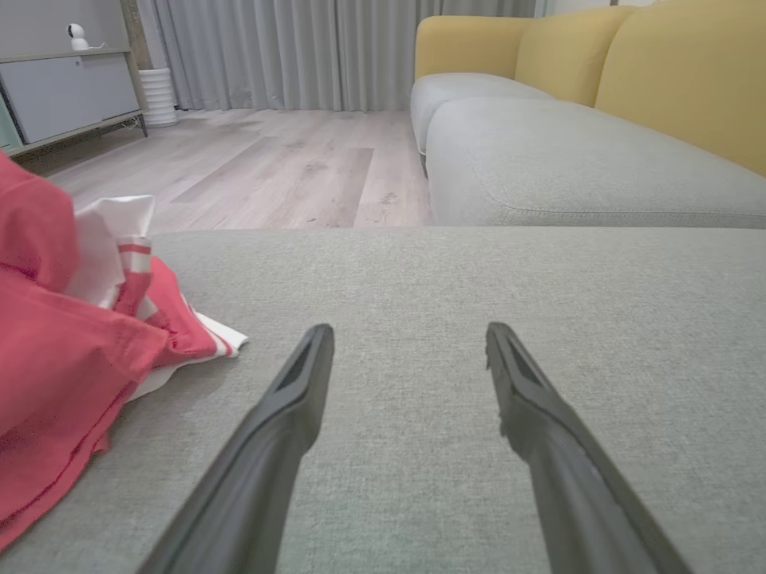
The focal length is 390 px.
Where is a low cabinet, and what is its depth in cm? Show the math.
Pixel: (17, 96)
Edge pixels: (16, 57), (25, 152)
Span in the image = sqrt((25 - 16)^2 + (152 - 57)^2) = 95 px
Physical span: about 38.3 cm
Distance from the camera = focal length * physical span / span in the image = 390 * 38.3 / 95 = 157.2 cm
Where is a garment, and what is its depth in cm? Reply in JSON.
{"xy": [1, 351], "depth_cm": 13.2}
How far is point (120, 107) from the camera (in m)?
2.175
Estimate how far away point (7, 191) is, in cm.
13.8
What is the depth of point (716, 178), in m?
0.612
